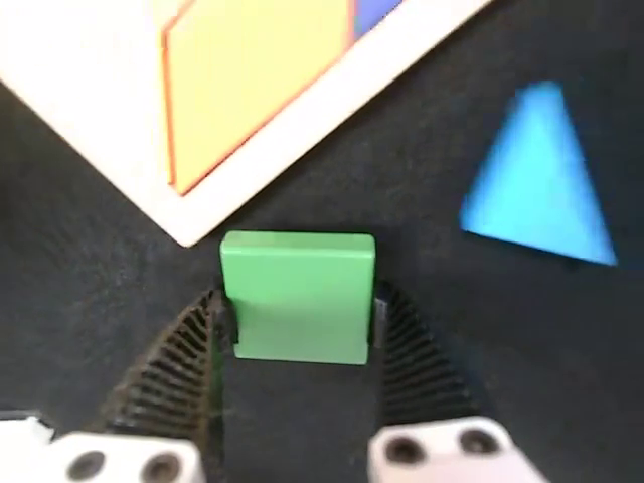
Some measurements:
The range from the camera to the spot at pixel (605, 417) is 16.4 cm.
When the spot at pixel (423, 330) and the spot at pixel (132, 202) are compared by camera distance, the farther is the spot at pixel (132, 202).
The spot at pixel (148, 266) appears at a camera distance of 13.6 cm.
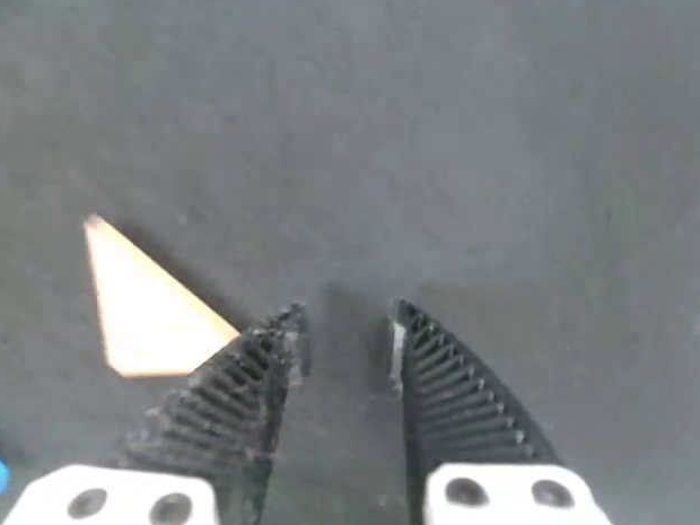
The range from the camera to the spot at pixel (288, 272) is 13.6 cm.
The spot at pixel (475, 431) appears at a camera distance of 9.0 cm.
